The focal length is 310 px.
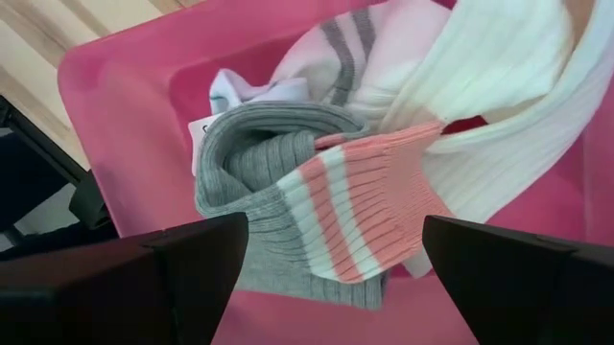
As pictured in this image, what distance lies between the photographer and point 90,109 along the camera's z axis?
0.522 feet

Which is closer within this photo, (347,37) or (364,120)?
(364,120)

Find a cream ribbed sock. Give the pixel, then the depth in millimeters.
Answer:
(507, 86), 107 millimeters

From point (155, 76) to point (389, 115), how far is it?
15.5 cm

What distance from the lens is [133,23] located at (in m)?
0.20

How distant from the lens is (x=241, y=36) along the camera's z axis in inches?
7.18

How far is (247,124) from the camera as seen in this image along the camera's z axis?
132 millimetres

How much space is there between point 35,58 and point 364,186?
0.26 meters

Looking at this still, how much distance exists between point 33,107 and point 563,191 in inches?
14.60

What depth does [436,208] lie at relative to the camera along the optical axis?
157mm

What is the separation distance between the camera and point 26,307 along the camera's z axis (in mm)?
38

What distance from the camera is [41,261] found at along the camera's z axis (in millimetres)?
51

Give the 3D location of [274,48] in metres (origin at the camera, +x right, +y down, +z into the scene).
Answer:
(-0.019, -0.075, 0.185)

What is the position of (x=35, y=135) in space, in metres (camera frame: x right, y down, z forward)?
(-0.221, -0.031, 0.252)

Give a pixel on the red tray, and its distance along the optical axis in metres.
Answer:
(126,105), 0.180 metres

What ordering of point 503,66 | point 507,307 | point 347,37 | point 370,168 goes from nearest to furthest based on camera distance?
point 507,307 < point 503,66 < point 370,168 < point 347,37

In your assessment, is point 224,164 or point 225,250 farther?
point 224,164

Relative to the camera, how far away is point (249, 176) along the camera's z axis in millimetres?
135

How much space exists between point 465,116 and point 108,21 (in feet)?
0.75
